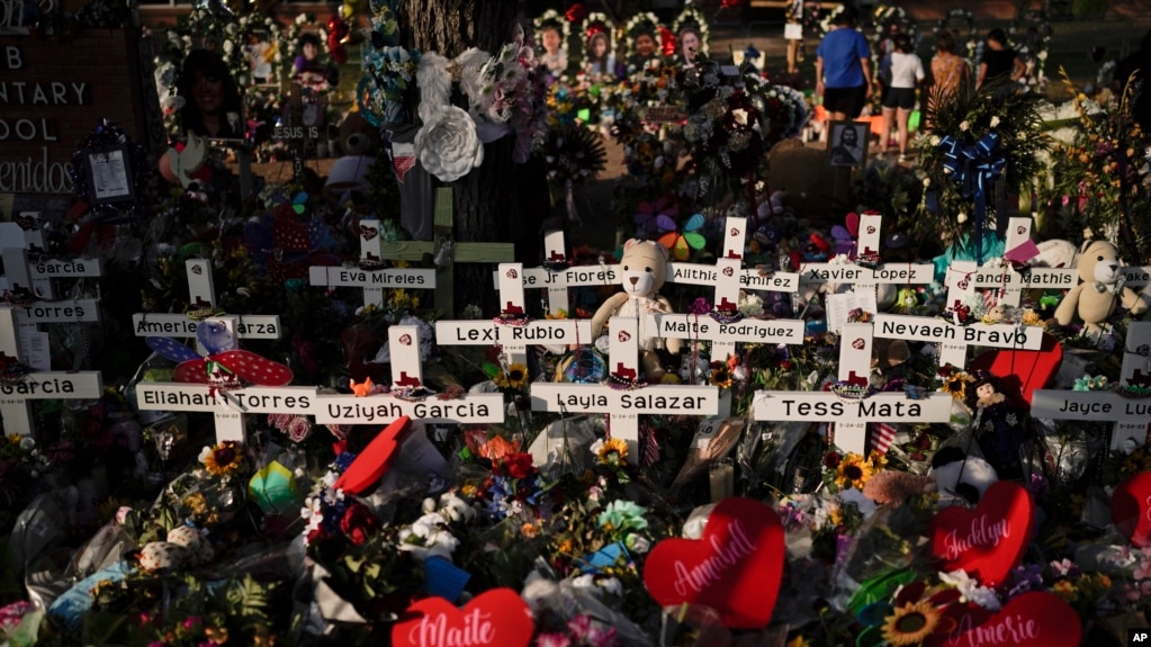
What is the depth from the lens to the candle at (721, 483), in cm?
395.7
